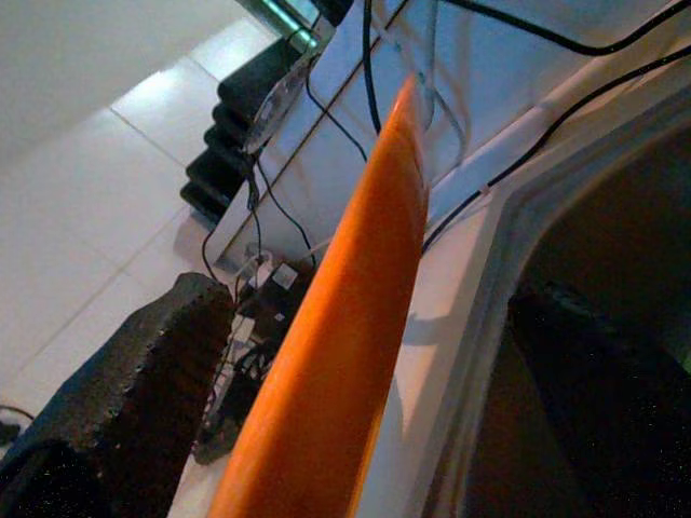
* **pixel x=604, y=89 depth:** 37.2cm
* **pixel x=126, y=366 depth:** 6.5cm
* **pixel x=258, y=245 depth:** 85.2cm
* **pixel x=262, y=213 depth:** 75.3cm
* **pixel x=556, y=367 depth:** 8.3cm
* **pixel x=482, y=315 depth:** 34.3cm
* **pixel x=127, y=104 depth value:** 98.0cm
